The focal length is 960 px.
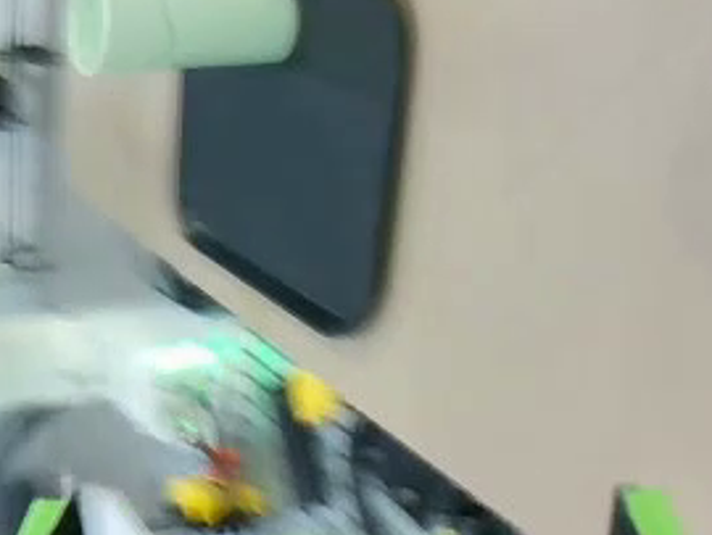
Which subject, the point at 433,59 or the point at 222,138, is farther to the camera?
the point at 222,138

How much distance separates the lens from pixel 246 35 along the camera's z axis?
687mm

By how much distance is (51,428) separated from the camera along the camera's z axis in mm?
4626

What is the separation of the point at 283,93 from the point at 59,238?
362.7 centimetres

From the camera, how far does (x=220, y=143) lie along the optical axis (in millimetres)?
833

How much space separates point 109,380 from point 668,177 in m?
0.83

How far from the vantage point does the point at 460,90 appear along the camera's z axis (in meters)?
0.57

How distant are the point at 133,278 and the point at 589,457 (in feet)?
9.90

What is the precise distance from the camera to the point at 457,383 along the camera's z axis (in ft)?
1.93

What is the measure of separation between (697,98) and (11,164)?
4.33 meters

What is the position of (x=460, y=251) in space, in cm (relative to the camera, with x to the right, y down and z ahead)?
(6.4, -0.9, 57.9)

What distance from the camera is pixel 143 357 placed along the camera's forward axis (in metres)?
1.14

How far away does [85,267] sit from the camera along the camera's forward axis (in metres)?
3.85

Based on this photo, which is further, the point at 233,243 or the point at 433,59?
the point at 233,243

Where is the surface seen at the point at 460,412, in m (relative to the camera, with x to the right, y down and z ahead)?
(0.066, 0.091, 0.592)

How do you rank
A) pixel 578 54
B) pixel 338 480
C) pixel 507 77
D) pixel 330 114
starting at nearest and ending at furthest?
pixel 578 54, pixel 507 77, pixel 330 114, pixel 338 480

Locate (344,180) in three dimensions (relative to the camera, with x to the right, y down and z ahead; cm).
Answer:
(-0.8, -6.2, 67.7)

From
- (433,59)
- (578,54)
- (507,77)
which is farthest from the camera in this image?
(433,59)

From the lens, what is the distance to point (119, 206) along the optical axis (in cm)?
107.0

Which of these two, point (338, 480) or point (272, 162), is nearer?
point (272, 162)

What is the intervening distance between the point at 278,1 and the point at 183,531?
0.77 m

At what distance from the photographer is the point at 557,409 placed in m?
0.52

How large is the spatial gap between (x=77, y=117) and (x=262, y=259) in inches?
20.46
